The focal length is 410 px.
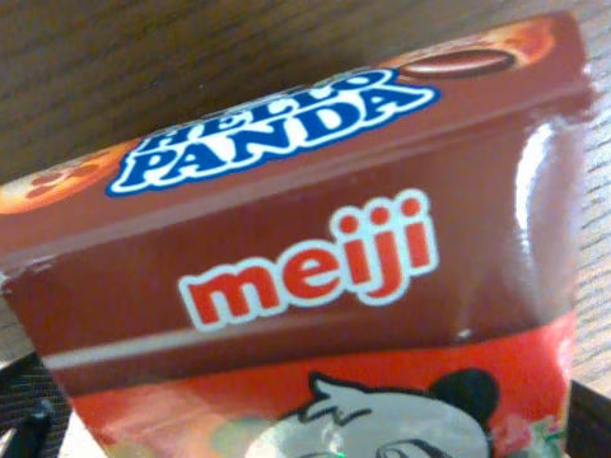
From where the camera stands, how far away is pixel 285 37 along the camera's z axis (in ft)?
0.25

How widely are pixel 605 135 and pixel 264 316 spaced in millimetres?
92

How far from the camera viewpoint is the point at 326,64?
79 mm

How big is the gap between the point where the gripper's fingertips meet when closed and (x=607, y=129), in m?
0.09

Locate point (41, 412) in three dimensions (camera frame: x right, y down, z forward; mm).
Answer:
(-53, 37, 79)

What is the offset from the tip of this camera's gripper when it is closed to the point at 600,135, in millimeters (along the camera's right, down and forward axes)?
(74, -55, 3)

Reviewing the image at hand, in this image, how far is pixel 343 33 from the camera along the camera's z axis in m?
0.08

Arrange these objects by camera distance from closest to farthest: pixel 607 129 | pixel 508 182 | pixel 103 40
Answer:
1. pixel 508 182
2. pixel 103 40
3. pixel 607 129

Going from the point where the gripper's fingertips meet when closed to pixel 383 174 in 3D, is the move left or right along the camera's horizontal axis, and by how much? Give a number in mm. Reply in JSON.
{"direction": "right", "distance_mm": 16}

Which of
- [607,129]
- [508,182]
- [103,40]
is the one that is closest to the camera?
[508,182]

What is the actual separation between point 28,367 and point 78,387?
0.108 feet

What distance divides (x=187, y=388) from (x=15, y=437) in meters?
0.05

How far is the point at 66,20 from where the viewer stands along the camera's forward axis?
0.07 m

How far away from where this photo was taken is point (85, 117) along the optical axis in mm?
73

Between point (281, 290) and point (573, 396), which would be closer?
point (281, 290)

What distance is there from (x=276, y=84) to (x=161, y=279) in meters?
0.05

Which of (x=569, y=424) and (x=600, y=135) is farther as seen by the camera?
(x=600, y=135)

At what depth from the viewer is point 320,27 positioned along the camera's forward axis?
0.08m

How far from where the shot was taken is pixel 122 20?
2.69 inches

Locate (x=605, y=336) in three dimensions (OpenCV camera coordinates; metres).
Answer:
(0.086, 0.031, 0.125)

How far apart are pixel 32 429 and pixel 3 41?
73 millimetres

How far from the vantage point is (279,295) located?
49mm

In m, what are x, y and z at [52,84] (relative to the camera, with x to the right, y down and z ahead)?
(-0.045, -0.026, 0.070)

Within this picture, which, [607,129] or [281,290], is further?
[607,129]

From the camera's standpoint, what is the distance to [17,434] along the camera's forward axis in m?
0.08

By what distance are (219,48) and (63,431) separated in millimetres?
87
